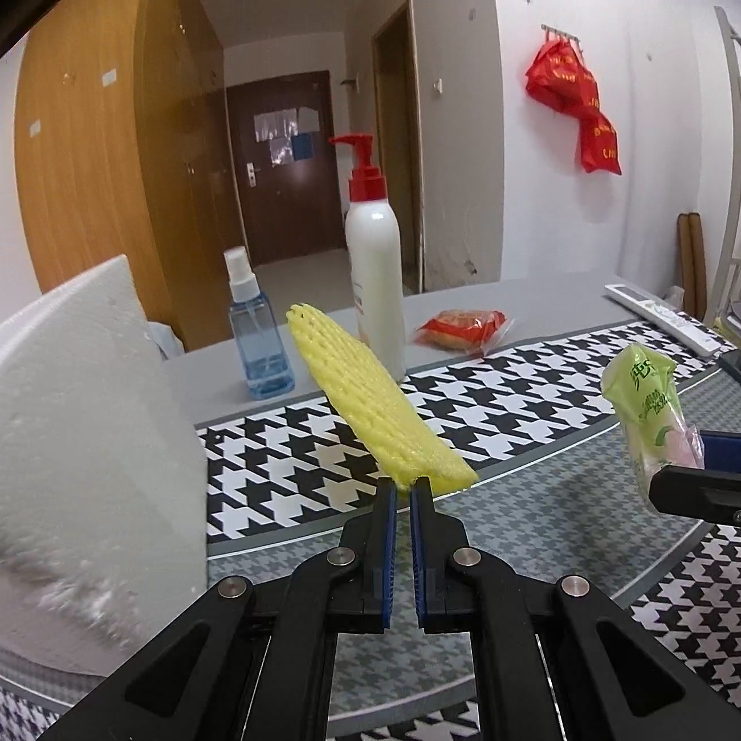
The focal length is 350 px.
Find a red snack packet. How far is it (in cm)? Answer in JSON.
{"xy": [476, 333], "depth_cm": 31.4}
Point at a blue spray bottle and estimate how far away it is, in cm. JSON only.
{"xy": [267, 369], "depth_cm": 28.0}
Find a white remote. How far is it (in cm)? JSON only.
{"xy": [654, 309], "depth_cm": 36.7}
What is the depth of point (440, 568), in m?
0.078
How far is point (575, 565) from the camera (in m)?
0.158
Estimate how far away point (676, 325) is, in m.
0.333
